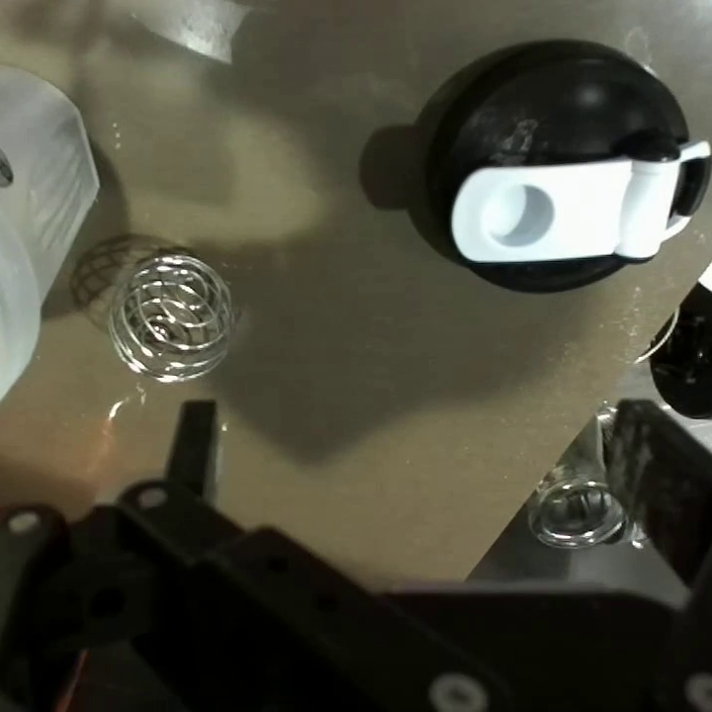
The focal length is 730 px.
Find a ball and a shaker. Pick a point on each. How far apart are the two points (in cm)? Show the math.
Ball: pixel (171, 317), depth ≈ 33.2 cm
Shaker: pixel (36, 158), depth ≈ 22.7 cm
Offset in the image plane ≈ 5.1 cm
Depth offset = 33.2 - 22.7 = 10.5 cm
Total distance = √(offset in the image plane² + depth offset²) = √(5.1² + 10.5²) = 11.7 cm
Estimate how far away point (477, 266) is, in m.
0.281
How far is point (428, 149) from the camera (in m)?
0.287
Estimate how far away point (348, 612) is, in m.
0.084
